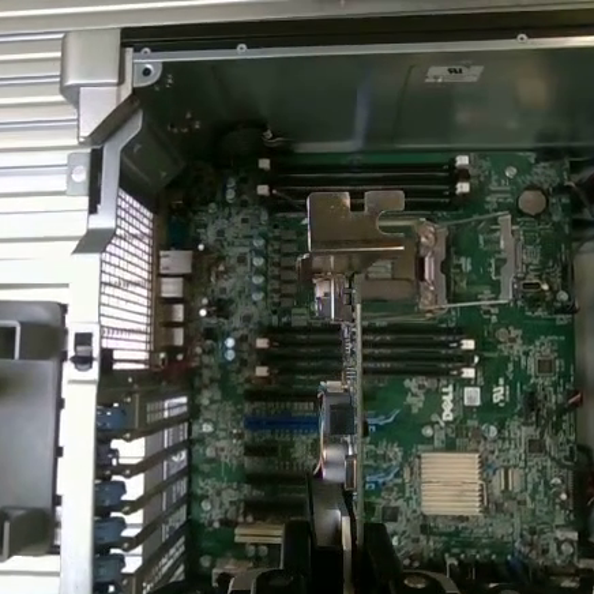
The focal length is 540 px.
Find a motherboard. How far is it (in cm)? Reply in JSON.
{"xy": [472, 395], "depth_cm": 40.0}
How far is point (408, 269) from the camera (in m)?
0.407
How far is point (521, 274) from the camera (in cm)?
40.2
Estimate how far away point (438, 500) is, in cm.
38.9
